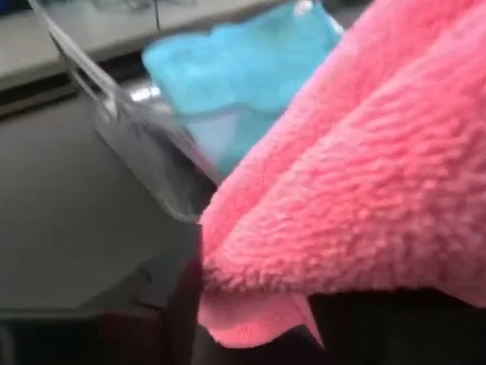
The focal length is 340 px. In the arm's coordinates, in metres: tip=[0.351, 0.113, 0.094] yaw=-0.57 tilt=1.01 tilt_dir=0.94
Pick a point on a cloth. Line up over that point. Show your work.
Cloth: pixel (303, 283)
Going straight down, the gripper lands at: (252, 241)
Gap right in the image ≈ 0.007 m
Gap up in the image ≈ -0.023 m
Image right, in the arm's axes = (cos(yaw), sin(yaw)) = (cos(-0.57), sin(-0.57)) = (0.842, -0.540)
Image up, in the arm's axes = (-sin(yaw), cos(yaw)) = (0.540, 0.842)
Move = gap right · image right + gap up · image up = 0.007 · (0.842, -0.540) + (-0.023) · (0.540, 0.842) = (-0.007, -0.023) m
New position = tip + move = (0.351, 0.113) + (-0.007, -0.023) = (0.344, 0.090) m
Distance to move = √((-0.007)² + (-0.023)²) = 0.024 m
Lined up before moving (within 0.02 m)? 0.024 ≥ 0.02, so no
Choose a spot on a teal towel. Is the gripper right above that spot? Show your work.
Teal towel: pixel (229, 64)
Going straight down, the gripper lands at: (252, 241)
Gap right in the image ≈ 0.000 m
Gap up in the image ≈ 0.183 m
Image right, in the arm's axes = (cos(yaw), sin(yaw)) = (cos(-0.57), sin(-0.57)) = (0.842, -0.540)
Image up, in the arm's axes = (-sin(yaw), cos(yaw)) = (0.540, 0.842)
Move = gap right · image right + gap up · image up = 0.000 · (0.842, -0.540) + 0.183 · (0.540, 0.842) = (0.099, 0.154) m
New position = tip + move = (0.351, 0.113) + (0.099, 0.154) = (0.450, 0.267) m
Distance to move = √(0.099² + 0.154²) = 0.183 m
Lined up (within 0.02 m)? 0.183 ≥ 0.02, so no
